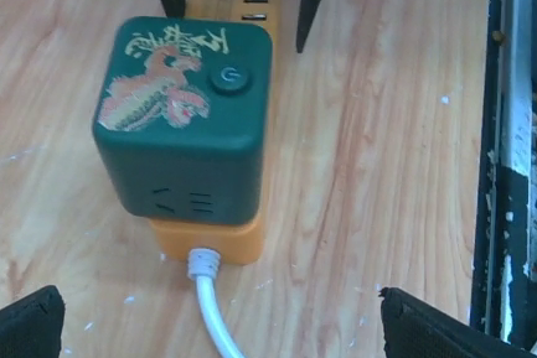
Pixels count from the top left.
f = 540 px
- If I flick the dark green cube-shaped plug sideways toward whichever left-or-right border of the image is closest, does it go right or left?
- Left
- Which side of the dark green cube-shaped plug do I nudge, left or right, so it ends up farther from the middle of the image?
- Right
